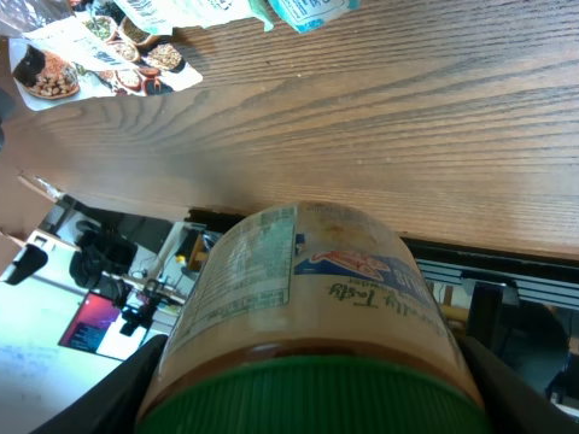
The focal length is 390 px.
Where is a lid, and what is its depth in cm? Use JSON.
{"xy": [297, 393], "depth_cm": 5.9}
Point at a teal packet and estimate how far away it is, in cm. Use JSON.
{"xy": [302, 19], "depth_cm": 11.4}
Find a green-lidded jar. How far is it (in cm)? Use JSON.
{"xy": [313, 350], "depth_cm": 6.5}
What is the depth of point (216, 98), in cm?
27.2
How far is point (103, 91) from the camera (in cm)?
26.9
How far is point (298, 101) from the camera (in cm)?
24.3
